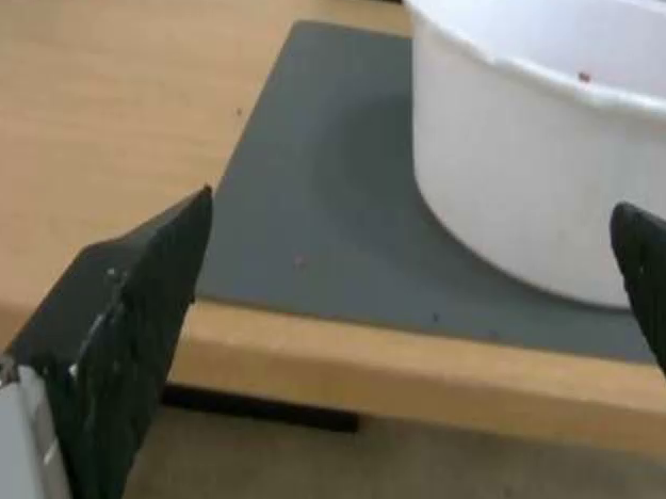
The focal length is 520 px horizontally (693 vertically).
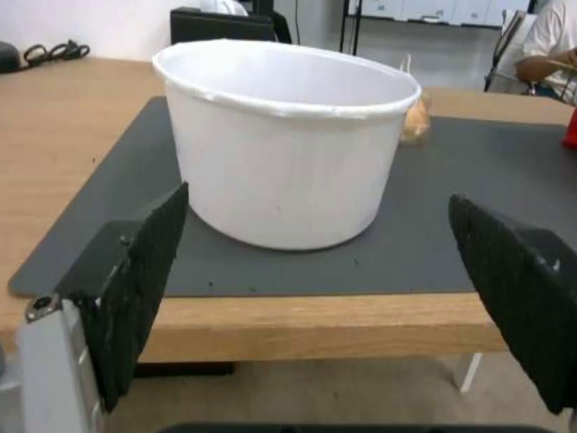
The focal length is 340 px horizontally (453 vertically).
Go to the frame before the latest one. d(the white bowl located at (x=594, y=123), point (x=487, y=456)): 107 cm
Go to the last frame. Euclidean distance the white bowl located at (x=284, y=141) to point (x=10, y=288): 19 cm
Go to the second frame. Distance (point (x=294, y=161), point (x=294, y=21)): 280 cm
